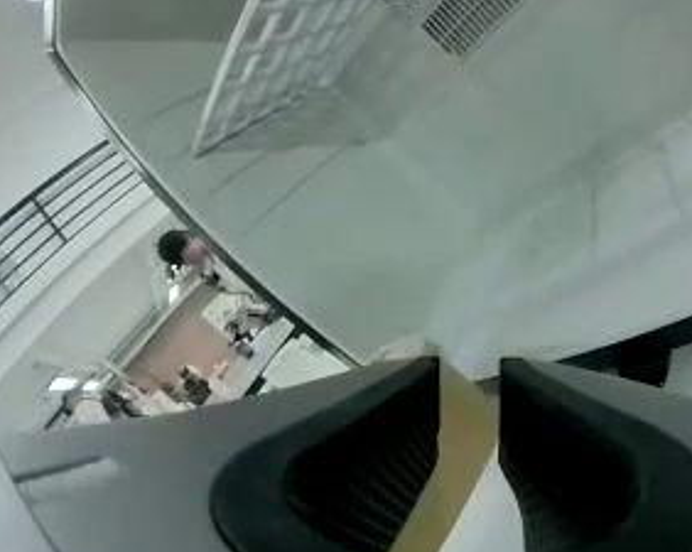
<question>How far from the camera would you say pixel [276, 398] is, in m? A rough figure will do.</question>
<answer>0.09m from the camera.</answer>
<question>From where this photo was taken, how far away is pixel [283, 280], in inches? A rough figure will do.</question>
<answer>12in, roughly.</answer>
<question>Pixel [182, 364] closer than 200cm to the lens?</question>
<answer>No.</answer>
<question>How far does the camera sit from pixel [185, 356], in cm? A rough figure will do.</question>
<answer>Around 520cm.</answer>
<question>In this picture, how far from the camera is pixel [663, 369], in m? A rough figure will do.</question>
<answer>That's 0.14m.</answer>
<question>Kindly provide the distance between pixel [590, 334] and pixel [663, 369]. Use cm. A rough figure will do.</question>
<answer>The distance is about 4cm.</answer>
